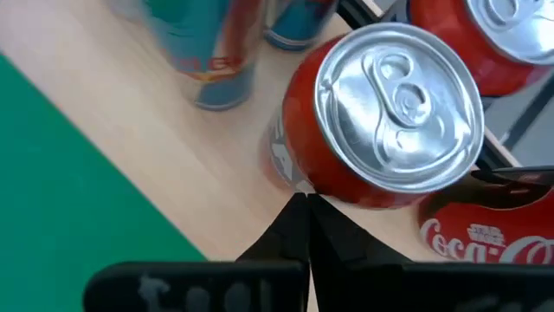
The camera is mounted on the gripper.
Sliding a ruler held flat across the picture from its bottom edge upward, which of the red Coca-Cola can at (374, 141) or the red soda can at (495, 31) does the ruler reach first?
the red Coca-Cola can
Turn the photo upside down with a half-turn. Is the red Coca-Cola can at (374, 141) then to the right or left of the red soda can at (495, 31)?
right
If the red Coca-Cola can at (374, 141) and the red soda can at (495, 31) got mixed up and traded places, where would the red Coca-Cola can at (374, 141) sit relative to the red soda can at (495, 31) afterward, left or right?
right
